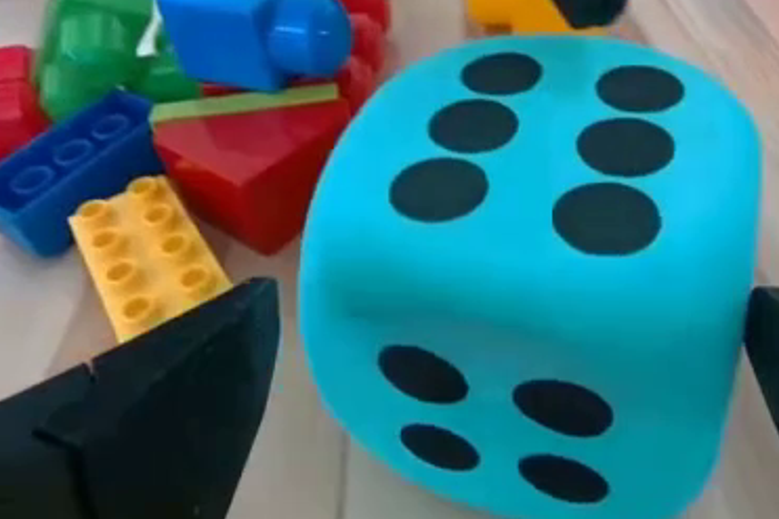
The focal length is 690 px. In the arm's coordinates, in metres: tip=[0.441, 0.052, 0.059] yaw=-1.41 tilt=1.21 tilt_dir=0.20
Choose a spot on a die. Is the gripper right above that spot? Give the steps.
Die: pixel (528, 267)
Where the gripper would land: (518, 309)
Gap right in the image ≈ 0.002 m
Gap up in the image ≈ 0.001 m
Image right, in the arm's axes = (cos(yaw), sin(yaw)) = (cos(-1.41), sin(-1.41)) = (0.160, -0.987)
Image up, in the arm's axes = (-sin(yaw), cos(yaw)) = (0.987, 0.160)
Move = gap right × image right + gap up × image up = 0.002 × (0.160, -0.987) + 0.001 × (0.987, 0.160) = (0.001, -0.002) m
Goal = tip + move = (0.441, 0.052) + (0.001, -0.002) = (0.442, 0.050) m
Length of the move = √(0.001² + (-0.002)²) = 0.002 m
Lined up (within 0.02 m)? 0.002 < 0.02, so yes
